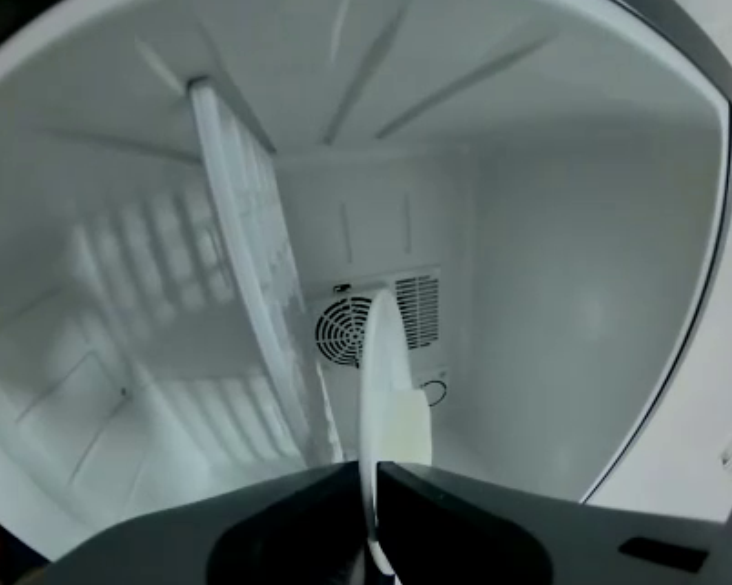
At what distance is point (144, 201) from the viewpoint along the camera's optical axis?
190mm

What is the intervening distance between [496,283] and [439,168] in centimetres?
11.5

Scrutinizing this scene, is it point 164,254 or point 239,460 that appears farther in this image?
point 239,460

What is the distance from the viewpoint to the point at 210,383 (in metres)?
0.255

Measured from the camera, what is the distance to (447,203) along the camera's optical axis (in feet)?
0.802

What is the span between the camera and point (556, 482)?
0.584ft

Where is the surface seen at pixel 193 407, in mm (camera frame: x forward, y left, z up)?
(258, 192, -122)

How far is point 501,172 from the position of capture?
8.10 inches

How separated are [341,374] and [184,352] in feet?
0.531

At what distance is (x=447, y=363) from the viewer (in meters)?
0.313

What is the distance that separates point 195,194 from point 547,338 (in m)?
0.301

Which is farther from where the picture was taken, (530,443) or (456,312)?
(456,312)

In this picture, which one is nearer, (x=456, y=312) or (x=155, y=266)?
(x=155, y=266)

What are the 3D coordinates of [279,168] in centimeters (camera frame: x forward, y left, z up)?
(20.3, 6.6, 9.7)

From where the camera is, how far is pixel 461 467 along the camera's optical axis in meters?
0.271

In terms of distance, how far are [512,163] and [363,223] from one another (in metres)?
0.129

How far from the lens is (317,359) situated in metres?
0.266
